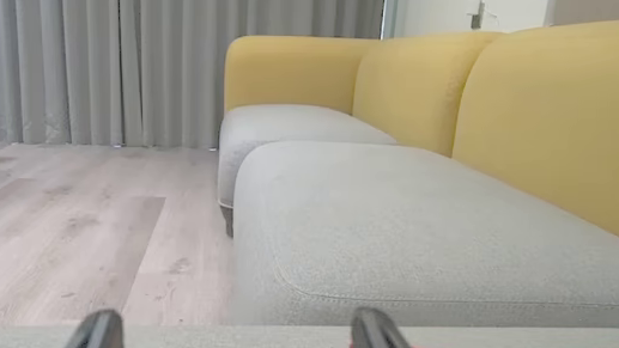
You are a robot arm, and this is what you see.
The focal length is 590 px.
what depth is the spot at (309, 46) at 290 centimetres.
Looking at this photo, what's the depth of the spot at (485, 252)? 74 centimetres.
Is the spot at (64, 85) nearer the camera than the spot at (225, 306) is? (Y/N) N.
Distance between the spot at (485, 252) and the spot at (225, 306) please 77 centimetres.
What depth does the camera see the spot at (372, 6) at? 376 centimetres.
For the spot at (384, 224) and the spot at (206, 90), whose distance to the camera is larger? The spot at (206, 90).
